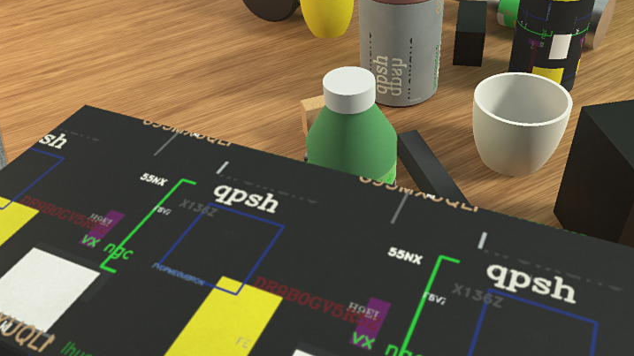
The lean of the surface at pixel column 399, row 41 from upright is 0 degrees.
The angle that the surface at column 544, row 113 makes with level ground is 81 degrees.
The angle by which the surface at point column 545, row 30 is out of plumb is 0 degrees.
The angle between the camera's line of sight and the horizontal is 42 degrees.
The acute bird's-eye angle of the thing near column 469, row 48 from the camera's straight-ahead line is 17 degrees.
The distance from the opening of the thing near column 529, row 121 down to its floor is 56 millimetres.
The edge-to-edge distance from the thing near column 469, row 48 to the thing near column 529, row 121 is 104 millimetres.
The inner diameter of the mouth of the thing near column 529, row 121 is 66 millimetres.
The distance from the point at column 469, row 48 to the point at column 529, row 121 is 123 millimetres.
